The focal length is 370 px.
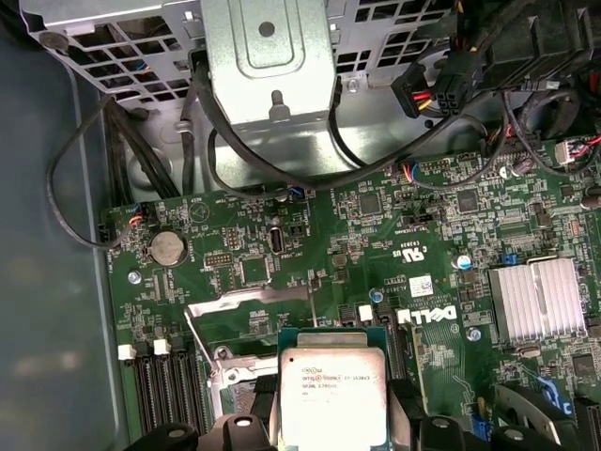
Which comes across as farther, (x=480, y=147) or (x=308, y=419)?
(x=480, y=147)

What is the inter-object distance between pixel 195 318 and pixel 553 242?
0.718 feet

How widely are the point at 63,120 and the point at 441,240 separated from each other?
0.747 ft

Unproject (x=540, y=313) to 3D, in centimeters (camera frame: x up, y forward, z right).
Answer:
(-4.7, 21.0, 13.8)

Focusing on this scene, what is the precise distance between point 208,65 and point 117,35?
0.138 feet

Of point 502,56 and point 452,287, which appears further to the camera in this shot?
point 452,287

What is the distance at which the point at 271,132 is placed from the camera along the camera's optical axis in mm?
239

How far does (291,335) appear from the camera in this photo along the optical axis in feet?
0.528

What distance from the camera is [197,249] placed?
0.733 feet

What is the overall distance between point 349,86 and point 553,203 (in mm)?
144

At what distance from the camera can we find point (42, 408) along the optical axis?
0.522 feet

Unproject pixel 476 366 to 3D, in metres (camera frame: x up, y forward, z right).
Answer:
(-0.080, 0.218, 0.105)

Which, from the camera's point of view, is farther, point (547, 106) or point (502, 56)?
point (547, 106)

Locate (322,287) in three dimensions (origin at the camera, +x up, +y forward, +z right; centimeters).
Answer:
(-3.4, 22.1, 1.4)

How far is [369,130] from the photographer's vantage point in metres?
0.238

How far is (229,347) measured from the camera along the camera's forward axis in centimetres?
22.1

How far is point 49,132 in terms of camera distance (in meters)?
0.192

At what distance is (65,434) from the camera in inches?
6.71

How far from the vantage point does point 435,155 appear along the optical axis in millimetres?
229

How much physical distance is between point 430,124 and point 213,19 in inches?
6.03

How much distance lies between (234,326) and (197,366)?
32mm
